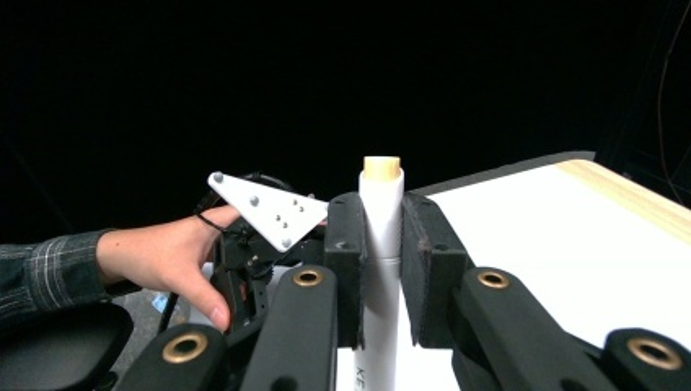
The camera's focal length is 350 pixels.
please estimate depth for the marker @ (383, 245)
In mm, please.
Its depth is about 99 mm.
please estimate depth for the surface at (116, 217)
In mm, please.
Its depth is about 1042 mm.
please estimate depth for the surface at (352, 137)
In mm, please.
Its depth is about 1042 mm.
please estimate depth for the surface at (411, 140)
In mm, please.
Its depth is about 1100 mm.
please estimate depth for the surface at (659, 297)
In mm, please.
Its depth is about 316 mm.
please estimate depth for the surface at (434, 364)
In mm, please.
Its depth is about 283 mm.
